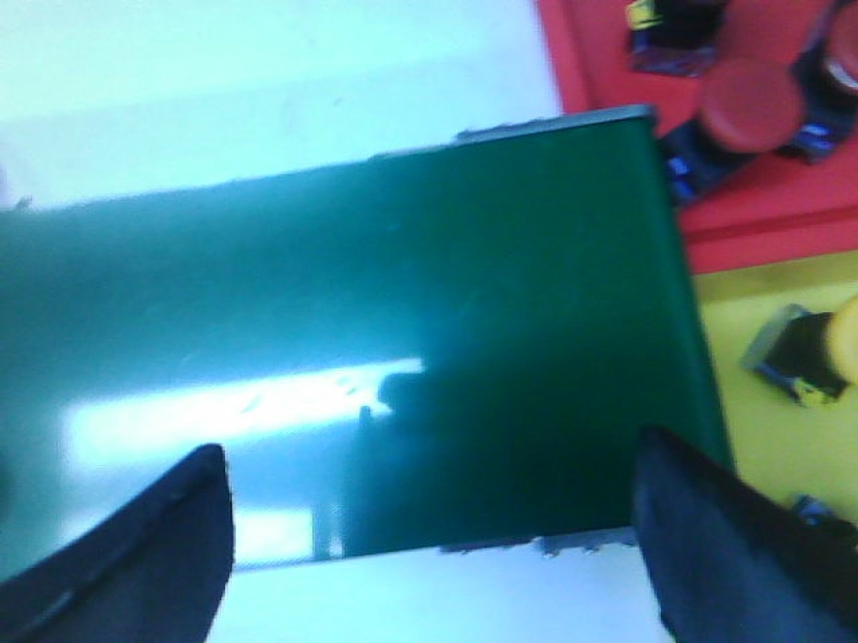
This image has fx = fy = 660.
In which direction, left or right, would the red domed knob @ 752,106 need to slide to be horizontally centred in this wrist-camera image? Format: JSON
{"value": "left"}
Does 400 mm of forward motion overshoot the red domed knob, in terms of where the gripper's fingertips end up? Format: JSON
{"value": true}
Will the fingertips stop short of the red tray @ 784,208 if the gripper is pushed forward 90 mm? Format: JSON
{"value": true}
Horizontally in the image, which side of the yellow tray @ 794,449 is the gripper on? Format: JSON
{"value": "left"}
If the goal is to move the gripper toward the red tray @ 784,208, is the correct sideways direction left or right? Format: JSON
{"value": "right"}
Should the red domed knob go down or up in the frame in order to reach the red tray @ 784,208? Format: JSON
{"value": "down"}
